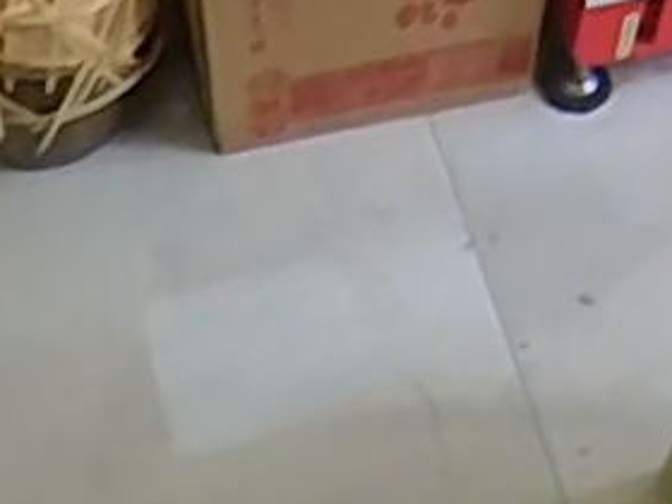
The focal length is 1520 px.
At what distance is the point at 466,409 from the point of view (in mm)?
1211

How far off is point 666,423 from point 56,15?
1.850 ft

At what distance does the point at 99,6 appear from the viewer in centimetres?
116.2

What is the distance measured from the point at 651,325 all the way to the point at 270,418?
315 millimetres

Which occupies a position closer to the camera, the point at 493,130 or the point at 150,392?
the point at 150,392

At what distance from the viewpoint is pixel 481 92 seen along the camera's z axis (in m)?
1.352

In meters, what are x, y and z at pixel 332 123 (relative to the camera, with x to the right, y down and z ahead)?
(-0.003, -0.114, 1.337)

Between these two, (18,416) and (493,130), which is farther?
(493,130)

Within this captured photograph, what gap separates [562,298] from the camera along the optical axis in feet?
4.101

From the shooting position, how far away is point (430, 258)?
129.2 cm

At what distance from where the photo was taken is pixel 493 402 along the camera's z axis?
3.989 ft

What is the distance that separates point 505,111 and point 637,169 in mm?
133

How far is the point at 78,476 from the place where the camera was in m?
1.152

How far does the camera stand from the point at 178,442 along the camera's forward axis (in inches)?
46.47

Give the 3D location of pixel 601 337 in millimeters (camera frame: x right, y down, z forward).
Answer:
(214, 68, 1226)

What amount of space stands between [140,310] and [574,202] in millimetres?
382

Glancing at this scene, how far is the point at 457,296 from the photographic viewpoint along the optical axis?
1271 millimetres

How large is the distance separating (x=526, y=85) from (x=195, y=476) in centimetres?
46.3

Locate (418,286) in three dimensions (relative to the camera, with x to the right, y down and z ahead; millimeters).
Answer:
(70, 29, 1279)

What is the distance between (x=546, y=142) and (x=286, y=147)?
0.231 m
